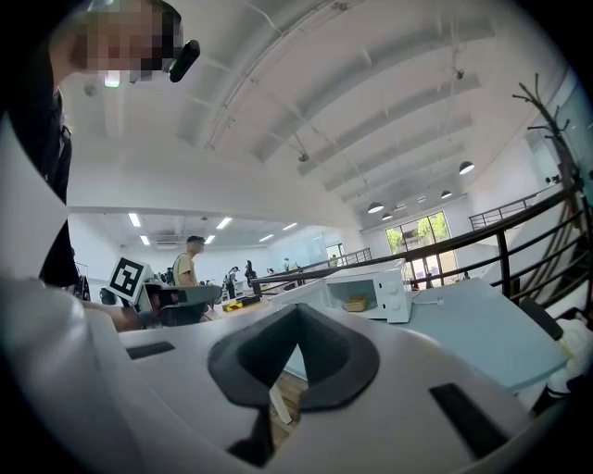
Measure how far the point at column 402, row 266 and the point at column 245, row 144 are from each other. Report lengths in centimeters.
roughly 328 cm
Which of these two is further from the camera: the point at column 329, row 166, the point at column 402, row 266?
the point at column 329, row 166
What's the camera's distance to the point at column 318, row 276? Report lengths in centimeters.
roughly 133 cm
Estimate how far from the lens the point at column 402, row 231 is. Report lengths in centimeters.
roughly 486 cm
depth from camera for the point at column 245, row 144
Report lengths in centimeters.
roughly 255 cm
